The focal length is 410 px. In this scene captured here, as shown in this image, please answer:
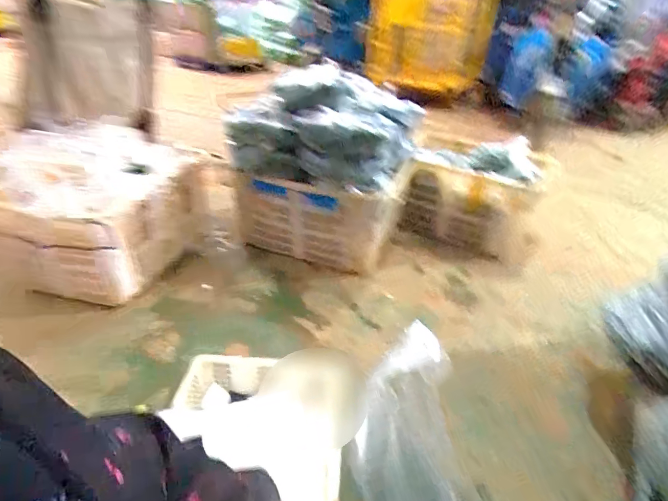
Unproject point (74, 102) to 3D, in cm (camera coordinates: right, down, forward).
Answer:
(-114.3, -65.3, 180.2)

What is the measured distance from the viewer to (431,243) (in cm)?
177.9

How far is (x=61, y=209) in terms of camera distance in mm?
1131

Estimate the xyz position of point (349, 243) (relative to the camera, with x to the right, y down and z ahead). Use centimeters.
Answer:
(6.2, -2.7, 157.4)

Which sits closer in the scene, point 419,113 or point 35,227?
point 35,227

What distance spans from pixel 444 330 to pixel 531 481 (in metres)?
0.541

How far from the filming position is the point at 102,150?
120.7cm

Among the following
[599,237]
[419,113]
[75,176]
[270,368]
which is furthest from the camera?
[599,237]

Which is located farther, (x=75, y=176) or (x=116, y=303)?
(x=116, y=303)

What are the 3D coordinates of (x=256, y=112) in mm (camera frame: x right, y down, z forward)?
(-268, -479, 1415)

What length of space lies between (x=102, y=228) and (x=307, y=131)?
0.675m

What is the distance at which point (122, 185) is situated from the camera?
4.150 feet

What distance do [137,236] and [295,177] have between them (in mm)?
576

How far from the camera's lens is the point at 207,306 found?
1.413 metres

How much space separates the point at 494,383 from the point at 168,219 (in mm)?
1167

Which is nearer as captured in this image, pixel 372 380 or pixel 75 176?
pixel 372 380

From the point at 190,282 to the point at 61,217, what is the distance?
0.457 meters

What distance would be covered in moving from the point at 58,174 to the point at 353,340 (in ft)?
3.287

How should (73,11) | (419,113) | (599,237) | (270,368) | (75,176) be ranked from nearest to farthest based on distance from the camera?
(270,368)
(75,176)
(73,11)
(419,113)
(599,237)

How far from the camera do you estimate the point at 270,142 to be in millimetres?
1398

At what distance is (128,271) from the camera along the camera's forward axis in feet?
4.251

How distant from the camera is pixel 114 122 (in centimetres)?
143.3

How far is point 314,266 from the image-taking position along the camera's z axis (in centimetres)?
165.7
